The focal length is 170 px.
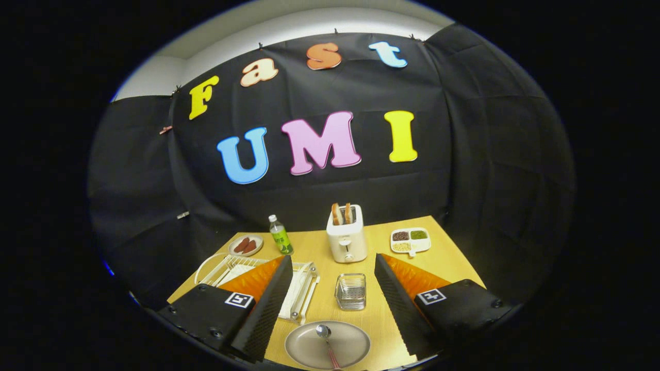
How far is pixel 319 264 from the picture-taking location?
0.58 m

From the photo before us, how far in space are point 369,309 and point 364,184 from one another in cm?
63.3

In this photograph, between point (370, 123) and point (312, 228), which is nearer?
point (370, 123)

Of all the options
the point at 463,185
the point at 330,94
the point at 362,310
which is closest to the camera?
the point at 362,310

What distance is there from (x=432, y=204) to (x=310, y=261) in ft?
2.45

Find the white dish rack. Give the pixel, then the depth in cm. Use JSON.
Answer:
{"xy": [304, 288], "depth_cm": 39.8}

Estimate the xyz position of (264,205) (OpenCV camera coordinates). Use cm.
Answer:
(-38.5, 8.0, 86.0)

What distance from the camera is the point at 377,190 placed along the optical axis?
83.3cm

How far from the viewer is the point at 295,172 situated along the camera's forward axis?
80.2cm

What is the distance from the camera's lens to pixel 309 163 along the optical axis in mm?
790

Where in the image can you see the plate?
(350,342)

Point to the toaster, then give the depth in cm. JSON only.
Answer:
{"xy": [346, 234], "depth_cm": 51.2}

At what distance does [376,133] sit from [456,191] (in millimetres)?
629

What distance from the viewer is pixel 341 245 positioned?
1.720 ft

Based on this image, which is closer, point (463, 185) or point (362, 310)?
point (362, 310)

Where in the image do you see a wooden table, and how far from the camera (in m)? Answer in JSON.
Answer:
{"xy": [454, 263], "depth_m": 0.400}

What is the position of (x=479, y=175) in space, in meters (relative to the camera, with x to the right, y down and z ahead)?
(0.792, -0.108, 0.671)

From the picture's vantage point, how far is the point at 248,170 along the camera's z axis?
0.80 metres

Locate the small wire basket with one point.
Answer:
(351, 291)

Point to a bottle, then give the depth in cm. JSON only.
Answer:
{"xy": [280, 235], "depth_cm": 61.3}

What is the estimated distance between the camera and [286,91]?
682 mm

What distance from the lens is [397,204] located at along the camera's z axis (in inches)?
33.69

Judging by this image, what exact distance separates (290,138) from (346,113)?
0.30 m
